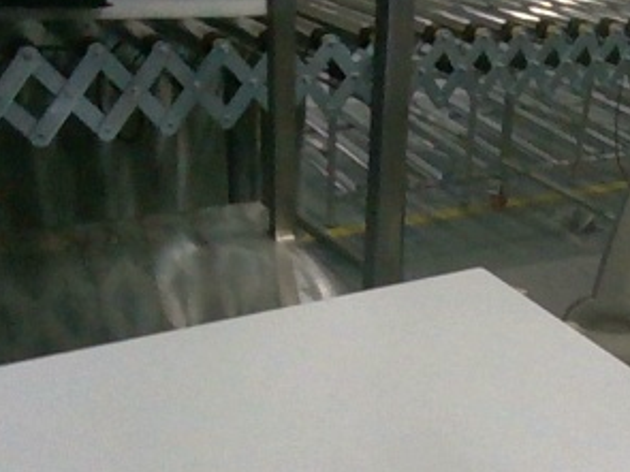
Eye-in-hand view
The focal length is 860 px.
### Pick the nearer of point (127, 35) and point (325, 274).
point (325, 274)

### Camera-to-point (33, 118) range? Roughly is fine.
162 centimeters

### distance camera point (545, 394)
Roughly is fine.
66 centimeters

